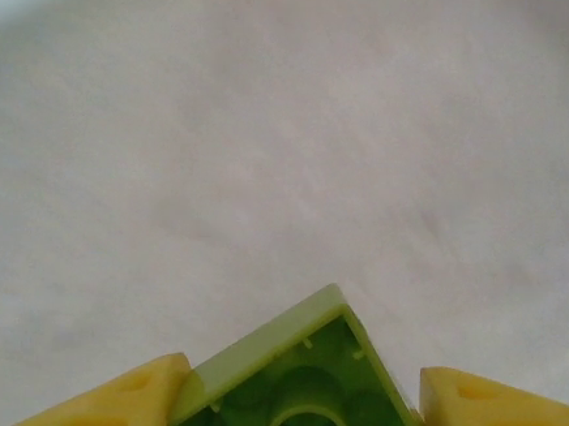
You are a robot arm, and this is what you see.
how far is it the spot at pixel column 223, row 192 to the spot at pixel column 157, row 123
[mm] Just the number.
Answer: 33
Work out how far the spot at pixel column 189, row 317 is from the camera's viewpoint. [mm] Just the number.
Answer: 172
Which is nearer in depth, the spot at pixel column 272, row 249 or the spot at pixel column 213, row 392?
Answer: spot at pixel column 213, row 392
